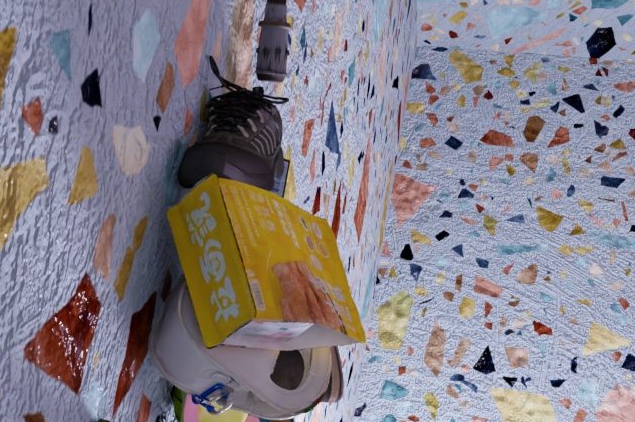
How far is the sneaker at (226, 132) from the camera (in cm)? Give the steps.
Edges: (209, 56), (209, 176)
Actual size parallel to the image plane: about 13.5 cm
Size in pixels = 176 - 56 = 120 px
Focal length: about 920 px
Distance from the camera = focal length * actual size / size in pixels = 920 * 13.5 / 120 = 103.5 cm
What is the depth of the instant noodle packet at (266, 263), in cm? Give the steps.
Edges: (169, 211), (364, 339)
Actual size parallel to the image plane: about 24.8 cm
Size in pixels = sqrt((364 - 169)^2 + (339 - 211)^2) = 233 px
Distance from the camera = focal length * actual size / size in pixels = 920 * 24.8 / 233 = 97.9 cm
